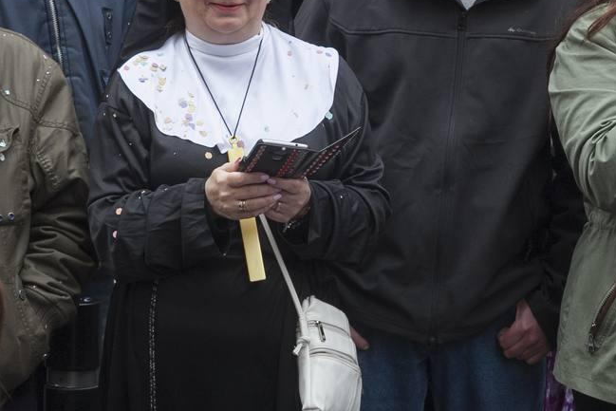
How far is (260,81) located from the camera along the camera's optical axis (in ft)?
11.1

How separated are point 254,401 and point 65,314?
0.50 m

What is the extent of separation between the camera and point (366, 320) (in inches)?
136

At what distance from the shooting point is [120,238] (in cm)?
318

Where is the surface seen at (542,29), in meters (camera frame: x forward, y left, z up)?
(3.45, -0.55, 0.41)

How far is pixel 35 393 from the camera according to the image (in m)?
3.54

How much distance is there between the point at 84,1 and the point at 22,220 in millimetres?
832

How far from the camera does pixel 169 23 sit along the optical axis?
3474mm

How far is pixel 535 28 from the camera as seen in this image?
3449 millimetres

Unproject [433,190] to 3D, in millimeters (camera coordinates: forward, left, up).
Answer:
(3416, -291, 35)

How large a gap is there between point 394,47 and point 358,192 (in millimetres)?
398

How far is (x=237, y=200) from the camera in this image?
308 centimetres

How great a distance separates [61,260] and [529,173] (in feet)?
3.63

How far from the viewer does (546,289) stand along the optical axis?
136 inches

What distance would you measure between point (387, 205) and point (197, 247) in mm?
475

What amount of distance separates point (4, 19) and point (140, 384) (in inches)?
44.7

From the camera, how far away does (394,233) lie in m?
3.44

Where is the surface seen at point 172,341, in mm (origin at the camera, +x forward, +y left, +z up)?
(3270, 300, -300)
